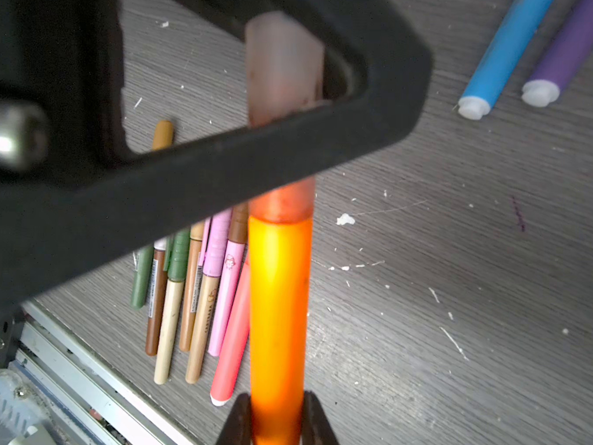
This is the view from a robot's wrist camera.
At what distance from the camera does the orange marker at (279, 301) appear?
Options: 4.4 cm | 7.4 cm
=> 7.4 cm
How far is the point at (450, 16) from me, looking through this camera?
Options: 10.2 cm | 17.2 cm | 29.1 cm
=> 17.2 cm
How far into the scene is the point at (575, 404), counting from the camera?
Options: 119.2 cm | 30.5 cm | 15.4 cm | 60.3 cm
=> 15.4 cm
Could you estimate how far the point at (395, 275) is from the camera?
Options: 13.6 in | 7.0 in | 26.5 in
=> 7.0 in
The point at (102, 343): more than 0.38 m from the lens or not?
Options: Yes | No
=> No
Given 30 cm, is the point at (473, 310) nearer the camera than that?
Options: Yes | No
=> Yes
